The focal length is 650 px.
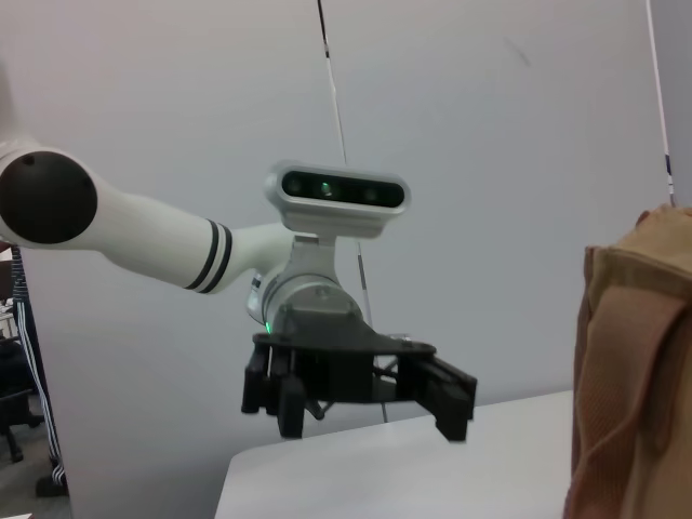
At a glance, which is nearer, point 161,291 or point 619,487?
point 619,487

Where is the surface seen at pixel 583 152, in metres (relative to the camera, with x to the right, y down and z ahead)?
(0.288, -0.136, 0.827)

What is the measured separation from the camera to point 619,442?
280 millimetres

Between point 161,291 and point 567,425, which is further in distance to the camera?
point 161,291

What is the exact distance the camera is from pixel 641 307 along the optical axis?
0.895ft

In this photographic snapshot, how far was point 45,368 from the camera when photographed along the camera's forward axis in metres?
0.800

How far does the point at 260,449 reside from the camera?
0.776 meters

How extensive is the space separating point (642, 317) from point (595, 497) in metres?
0.084

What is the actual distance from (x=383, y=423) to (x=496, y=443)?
188mm

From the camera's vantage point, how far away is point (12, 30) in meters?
0.762

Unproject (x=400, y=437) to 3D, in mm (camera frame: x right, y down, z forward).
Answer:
(53, 200, 742)

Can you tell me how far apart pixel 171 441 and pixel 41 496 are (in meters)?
2.498

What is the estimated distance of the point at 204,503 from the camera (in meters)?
0.828

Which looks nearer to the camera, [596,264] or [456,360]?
[596,264]

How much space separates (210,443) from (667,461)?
2.150 feet

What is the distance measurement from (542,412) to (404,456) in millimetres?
184

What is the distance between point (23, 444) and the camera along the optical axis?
3.750 m

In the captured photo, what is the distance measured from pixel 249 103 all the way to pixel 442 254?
0.987ft

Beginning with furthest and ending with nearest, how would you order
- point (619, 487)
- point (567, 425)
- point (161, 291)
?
point (161, 291)
point (567, 425)
point (619, 487)

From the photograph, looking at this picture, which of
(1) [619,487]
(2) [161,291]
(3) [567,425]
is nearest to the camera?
(1) [619,487]

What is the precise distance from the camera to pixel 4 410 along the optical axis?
3661mm

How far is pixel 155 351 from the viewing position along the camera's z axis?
0.809 meters

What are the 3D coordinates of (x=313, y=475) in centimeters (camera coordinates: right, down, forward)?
(-4.1, 21.9, 67.2)
